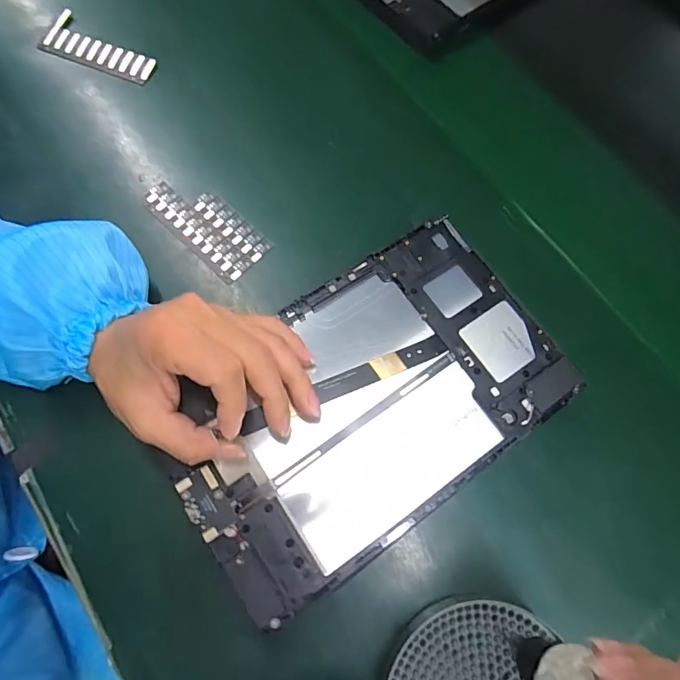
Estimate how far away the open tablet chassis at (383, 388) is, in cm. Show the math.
Endpoints: (202, 539), (510, 292)
Real span ≈ 24.0 cm
Span in pixels = √((510 - 202)² + (539 - 292)²) = 395 px
Focal length ≈ 450 px
Distance from the camera = focal length · real span / span in pixels = 450 · 24.0 / 395 = 27.3 cm
